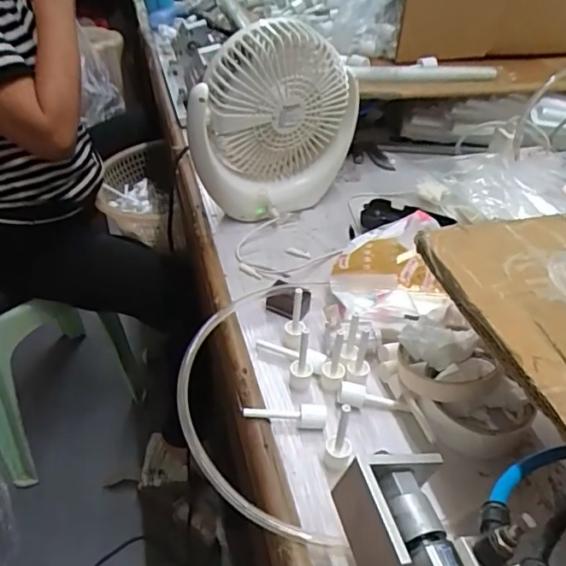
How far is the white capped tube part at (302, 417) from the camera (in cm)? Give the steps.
Edges: (241, 413), (327, 417)
Physical size: about 6.8 cm
Size in the image = sqrt((327 - 241)^2 + (417 - 413)^2) = 86 px
Focal length: about 530 px
Depth = focal length * physical size / size in the image = 530 * 6.8 / 86 = 41.9 cm
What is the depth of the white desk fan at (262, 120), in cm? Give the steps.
Edges: (263, 18), (262, 220)
Physical size: about 23.3 cm
Size in the image = sqrt((263 - 262)^2 + (220 - 18)^2) = 202 px
Depth = focal length * physical size / size in the image = 530 * 23.3 / 202 = 61.1 cm
